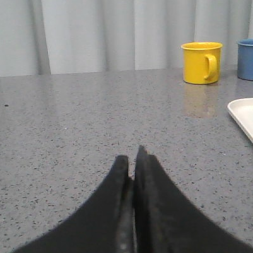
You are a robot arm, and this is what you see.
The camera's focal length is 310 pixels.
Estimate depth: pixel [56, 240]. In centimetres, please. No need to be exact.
7 centimetres
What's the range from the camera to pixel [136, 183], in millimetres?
116 millimetres
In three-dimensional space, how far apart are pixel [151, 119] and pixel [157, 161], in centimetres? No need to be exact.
32 centimetres
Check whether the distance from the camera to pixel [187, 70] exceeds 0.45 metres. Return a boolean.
true
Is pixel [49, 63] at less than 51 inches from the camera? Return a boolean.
true
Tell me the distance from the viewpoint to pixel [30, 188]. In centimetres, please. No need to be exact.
30 centimetres
